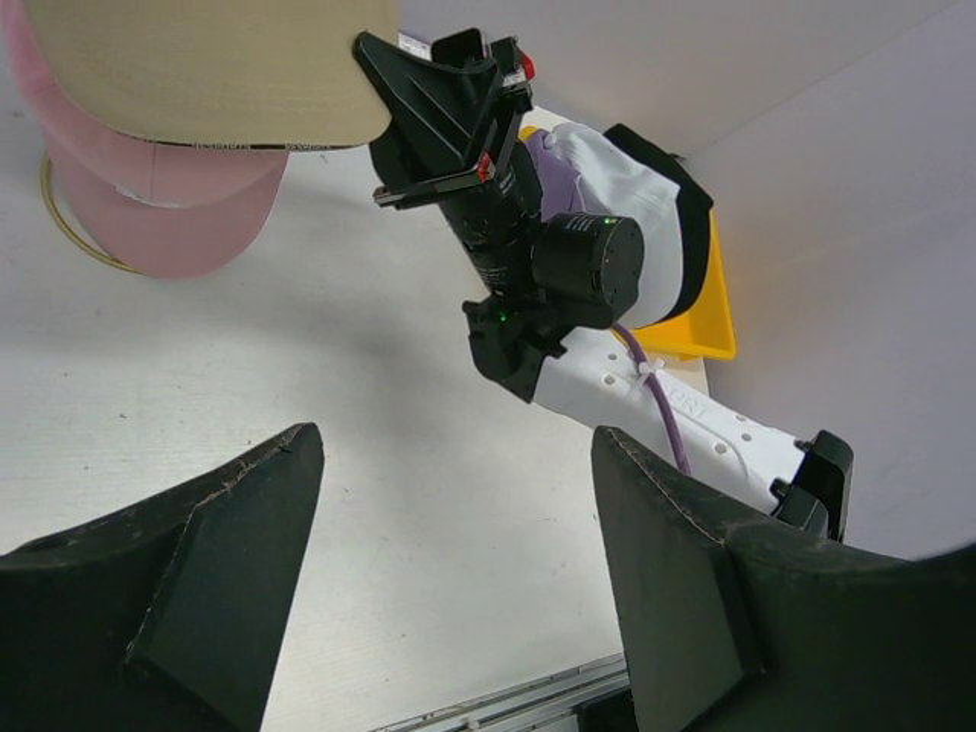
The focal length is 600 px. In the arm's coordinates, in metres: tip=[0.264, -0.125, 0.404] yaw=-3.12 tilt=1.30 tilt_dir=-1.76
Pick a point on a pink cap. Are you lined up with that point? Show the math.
Pink cap: at (138, 186)
Where the gripper would land if it went straight down: (160, 532)
Offset right in the picture ≈ -0.070 m
Offset up in the picture ≈ 0.181 m
Picture right, in the arm's axes = (cos(yaw), sin(yaw)) = (cos(-3.12), sin(-3.12)) = (-1.000, -0.022)
Picture up, in the arm's axes = (-sin(yaw), cos(yaw)) = (0.022, -1.000)
Move = offset right × picture right + offset up × picture up = -0.070 × (-1.000, -0.022) + 0.181 × (0.022, -1.000) = (0.074, -0.179) m
Goal = tip + move = (0.264, -0.125) + (0.074, -0.179) = (0.338, -0.304) m
Length of the move = √(0.074² + (-0.179)²) = 0.194 m
Lined up (within 0.02 m)? 0.194 ≥ 0.02, so no
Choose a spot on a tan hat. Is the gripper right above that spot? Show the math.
Tan hat: at (208, 72)
Where the gripper would land if it went straight down: (160, 532)
Offset right in the picture ≈ -0.059 m (measured parallel to the ground, though from here the point appears right of the landing spot)
Offset up in the picture ≈ 0.163 m
Picture right, in the arm's axes = (cos(yaw), sin(yaw)) = (cos(-3.12), sin(-3.12)) = (-1.000, -0.022)
Picture up, in the arm's axes = (-sin(yaw), cos(yaw)) = (0.022, -1.000)
Move = offset right × picture right + offset up × picture up = -0.059 × (-1.000, -0.022) + 0.163 × (0.022, -1.000) = (0.063, -0.162) m
Goal = tip + move = (0.264, -0.125) + (0.063, -0.162) = (0.327, -0.287) m
Length of the move = √(0.063² + (-0.162)²) = 0.174 m
Lined up (within 0.02 m)? 0.174 ≥ 0.02, so no
